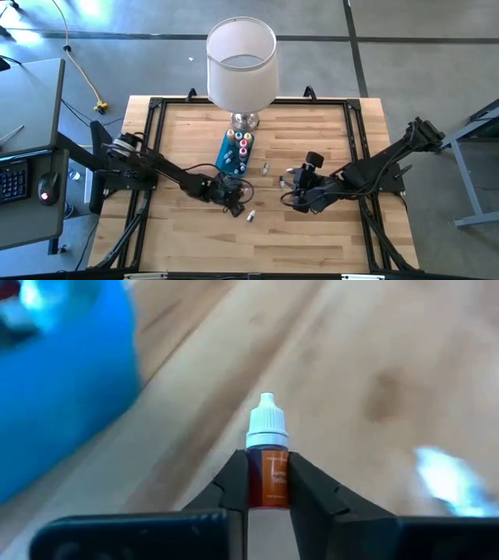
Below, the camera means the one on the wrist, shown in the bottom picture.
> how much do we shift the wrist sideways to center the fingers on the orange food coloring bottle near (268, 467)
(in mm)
Left: 4 mm
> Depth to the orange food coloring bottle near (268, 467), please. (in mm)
93 mm
